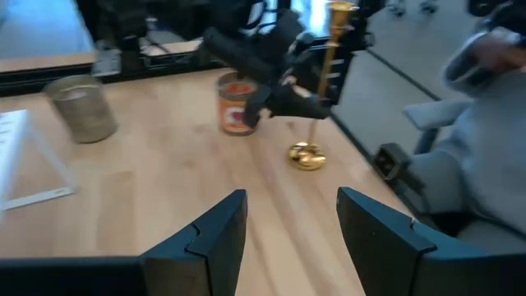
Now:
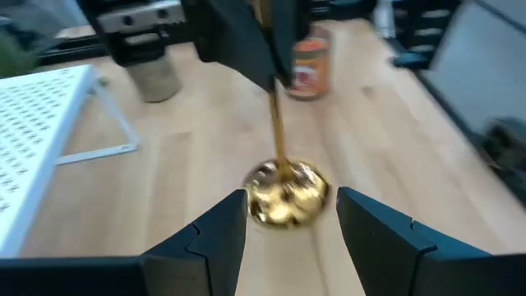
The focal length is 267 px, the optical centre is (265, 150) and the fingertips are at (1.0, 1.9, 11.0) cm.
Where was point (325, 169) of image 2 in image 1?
[264, 193]
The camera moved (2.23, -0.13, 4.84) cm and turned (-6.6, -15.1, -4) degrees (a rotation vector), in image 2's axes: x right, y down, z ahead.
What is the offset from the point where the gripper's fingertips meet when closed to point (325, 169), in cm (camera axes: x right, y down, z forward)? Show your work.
Same point in image 1: (264, 193)
Lens distortion: small
With the camera's turn undone = (264, 193) rotated by (6.6, 15.1, 4) degrees = (334, 165)
Shift in x = 334 - 325 = 9 px, too small to triangulate
Depth by eye ~ 34.7 cm
Right of the camera = (x - centre x) * depth / focal length = (325 - 265) * 34.7 / 267 = 7.8 cm
Down from the camera = (y - centre y) * depth / focal length = (169 - 150) * 34.7 / 267 = 2.5 cm
Offset = (right, down, depth) - fingertips = (7.8, 2.5, 34.7) - (1.0, 1.9, 11.0) = (6.8, 0.6, 23.7) cm
Between the fingers? no
